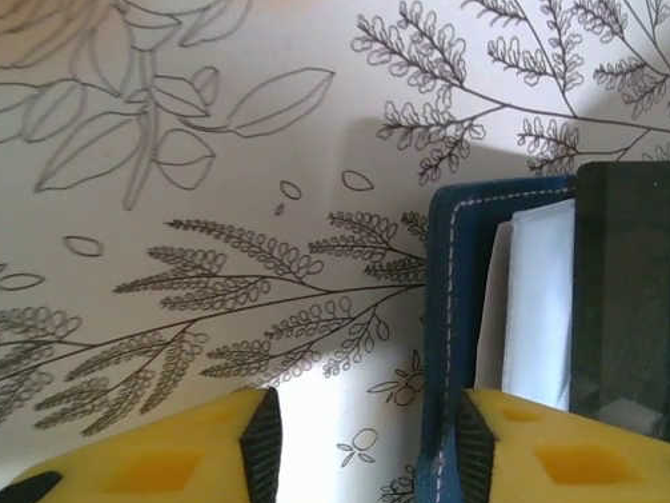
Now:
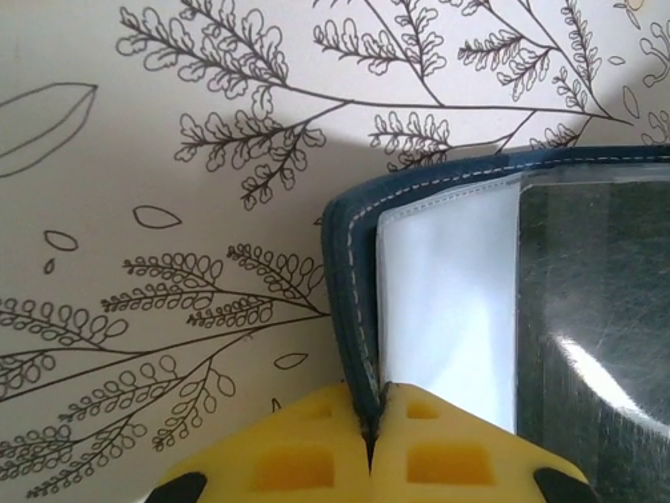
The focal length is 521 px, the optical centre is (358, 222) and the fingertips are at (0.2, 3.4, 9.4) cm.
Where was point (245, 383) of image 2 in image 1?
[397, 331]
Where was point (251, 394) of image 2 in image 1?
[399, 342]
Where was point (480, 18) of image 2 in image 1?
[614, 45]
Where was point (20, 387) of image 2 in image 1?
[244, 303]
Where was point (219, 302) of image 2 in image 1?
[389, 258]
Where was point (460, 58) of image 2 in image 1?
[594, 77]
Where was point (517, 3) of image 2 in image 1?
[645, 35]
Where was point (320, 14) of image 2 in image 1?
[494, 31]
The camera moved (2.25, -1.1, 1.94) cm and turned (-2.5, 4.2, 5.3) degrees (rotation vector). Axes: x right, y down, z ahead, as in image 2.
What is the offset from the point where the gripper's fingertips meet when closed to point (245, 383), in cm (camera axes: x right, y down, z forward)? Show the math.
Same point in image 1: (397, 331)
Lens distortion: small
Corrected for the turn = (397, 331) rotated by (2.5, -4.2, -5.3) degrees = (367, 305)
Parallax in x = 367 - 245 = 122 px
Pixels from centre = 367 - 358 = 9 px
Depth = (focal length × move right - pixels from centre × move ahead) / parallax = (521 × 2.25 - 9 × 1.94) / 122 = (1172.25 - 17.46) / 122 = 1154.79 / 122 = 9.5 cm
Right of the camera = (x - centre x) × depth / focal length = (245 - 358) × 9.5 / 521 = -2.1 cm
Down from the camera = (y - centre y) × depth / focal length = (383 - 222) × 9.5 / 521 = 2.9 cm
Offset = (right, down, depth) - fingertips = (-2.1, 2.9, 9.5) - (0.2, 3.4, 9.4) = (-2.3, -0.5, 0.1) cm
Would the fingertips close on that exact spot? maybe
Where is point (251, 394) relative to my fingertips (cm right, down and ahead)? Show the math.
Same point in image 1: (399, 342)
Lens distortion: small
Corrected for the turn = (399, 342) rotated by (2.5, -4.2, -5.3) degrees = (370, 315)
Parallax in x = 370 - 251 = 119 px
Pixels from centre = 370 - 358 = 12 px
Depth = (focal length × move right - pixels from centre × move ahead) / parallax = (521 × 2.25 - 12 × 1.94) / 119 = (1172.25 - 23.28) / 119 = 1148.97 / 119 = 9.7 cm
Right of the camera = (x - centre x) × depth / focal length = (251 - 358) × 9.7 / 521 = -2.0 cm
Down from the camera = (y - centre y) × depth / focal length = (394 - 222) × 9.7 / 521 = 3.2 cm
Offset = (right, down, depth) - fingertips = (-2.0, 3.2, 9.7) - (0.2, 3.4, 9.4) = (-2.2, -0.2, 0.3) cm
Would the fingertips close on that exact spot? maybe
